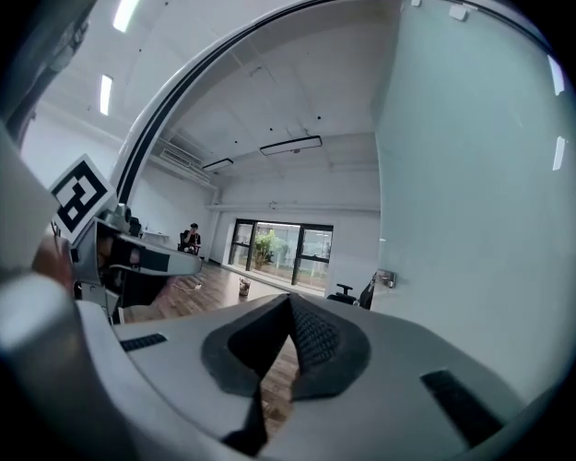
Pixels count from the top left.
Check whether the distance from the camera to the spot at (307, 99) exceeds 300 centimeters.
No
